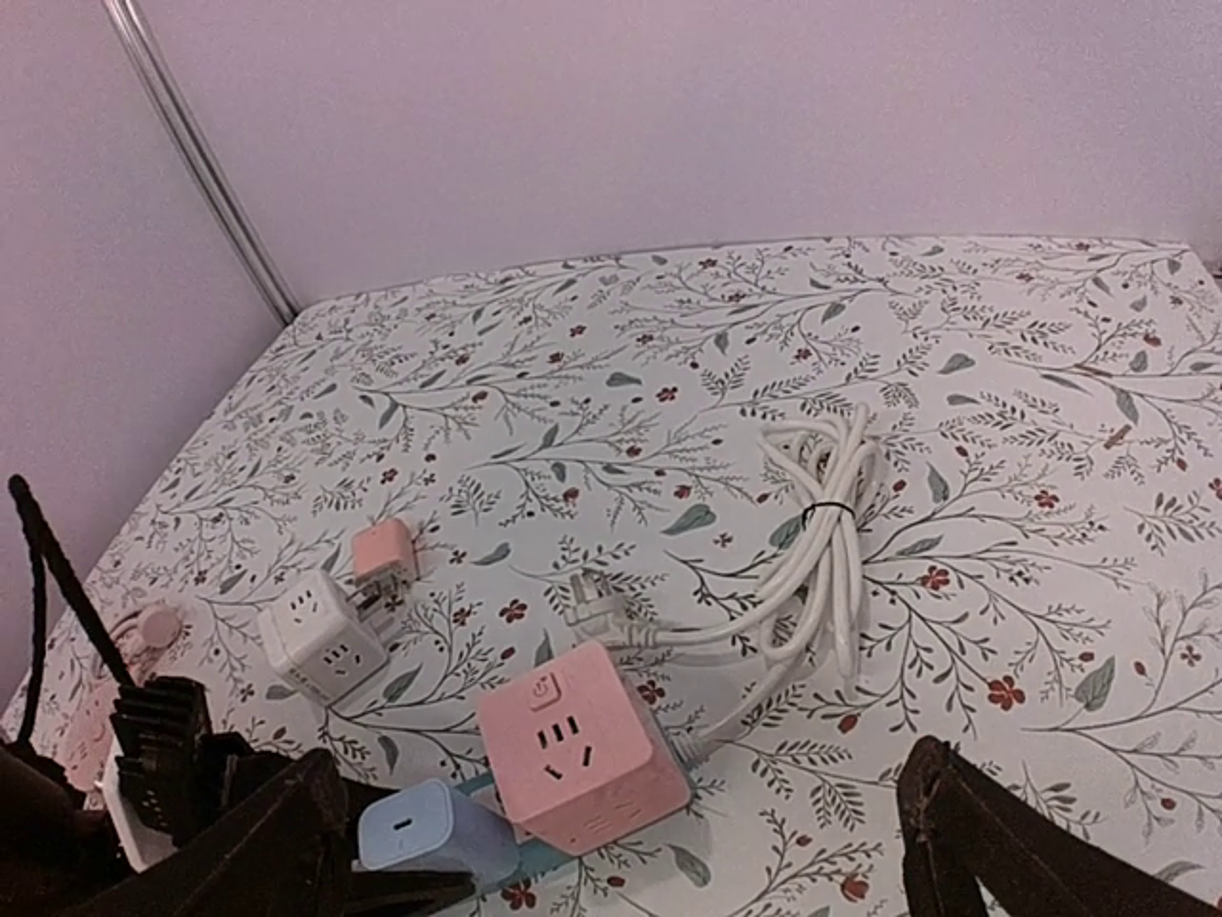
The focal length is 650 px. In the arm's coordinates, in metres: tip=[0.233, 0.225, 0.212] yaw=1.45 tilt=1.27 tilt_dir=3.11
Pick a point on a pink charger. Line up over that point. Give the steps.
Pink charger: at (587, 772)
Going straight down, the gripper lands at: (760, 912)
Gap right in the picture ≈ -0.046 m
Gap up in the picture ≈ 0.046 m
Picture right, in the arm's axes = (cos(yaw), sin(yaw)) = (cos(1.45), sin(1.45)) = (0.121, 0.993)
Picture up, in the arm's axes = (-sin(yaw), cos(yaw)) = (-0.993, 0.121)
Move = gap right * picture right + gap up * picture up = -0.046 * (0.121, 0.993) + 0.046 * (-0.993, 0.121) = (-0.051, -0.040) m
Goal = tip + move = (0.233, 0.225) + (-0.051, -0.040) = (0.182, 0.185) m
Length of the move = sqrt((-0.051)^2 + (-0.040)^2) = 0.065 m
Already lined up (within 0.02 m)? 0.065 >= 0.02, so no
